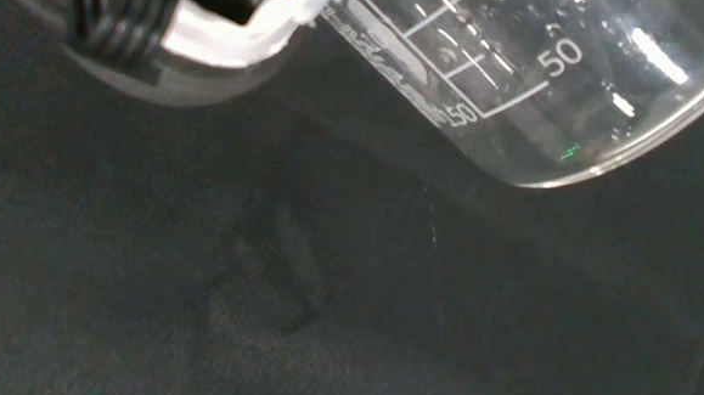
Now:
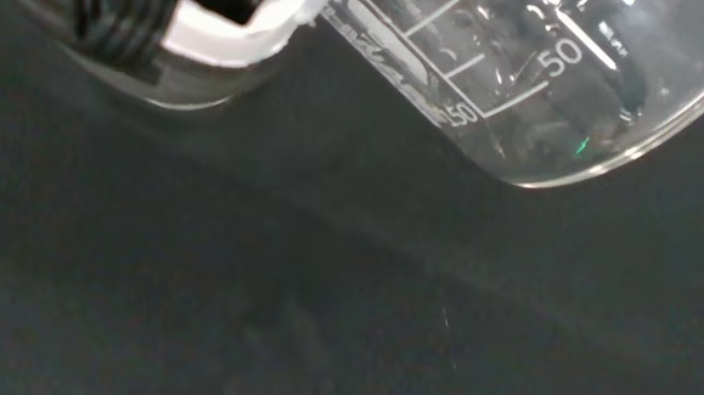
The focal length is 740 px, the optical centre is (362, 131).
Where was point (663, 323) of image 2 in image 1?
[626, 245]
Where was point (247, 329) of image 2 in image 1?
[238, 239]
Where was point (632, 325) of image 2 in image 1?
[600, 246]
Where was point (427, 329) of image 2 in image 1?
[415, 244]
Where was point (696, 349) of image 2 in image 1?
[650, 270]
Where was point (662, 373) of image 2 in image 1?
[619, 291]
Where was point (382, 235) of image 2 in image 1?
[380, 147]
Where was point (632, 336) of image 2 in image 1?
[599, 256]
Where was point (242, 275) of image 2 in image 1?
[235, 181]
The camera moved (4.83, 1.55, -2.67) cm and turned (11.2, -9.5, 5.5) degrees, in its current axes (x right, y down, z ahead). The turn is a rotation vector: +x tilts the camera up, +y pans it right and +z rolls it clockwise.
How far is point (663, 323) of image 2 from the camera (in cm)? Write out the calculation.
Match in image 1: (626, 245)
Lens distortion: small
Corrected for the turn = (626, 245) rotated by (-11.2, 9.5, -5.5) degrees = (812, 380)
Parallax in x = 812 - 663 = 149 px
Pixels from centre = 812 - 362 = 450 px
Depth = (focal length * move right - pixels from centre * move ahead) / parallax = (740 * 4.83 - 450 * (-2.67)) / 149 = (3574.2 - (-1201.5)) / 149 = 4775.7 / 149 = 32.1 cm
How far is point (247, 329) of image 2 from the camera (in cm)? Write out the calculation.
Match in image 1: (238, 239)
Lens distortion: small
Corrected for the turn = (238, 239) rotated by (-11.2, 9.5, -5.5) degrees = (377, 397)
Parallax in x = 377 - 247 = 130 px
Pixels from centre = 377 - 362 = 15 px
Depth = (focal length * move right - pixels from centre * move ahead) / parallax = (740 * 4.83 - 15 * (-2.67)) / 130 = (3574.2 - (-40.05)) / 130 = 3614.25 / 130 = 27.8 cm
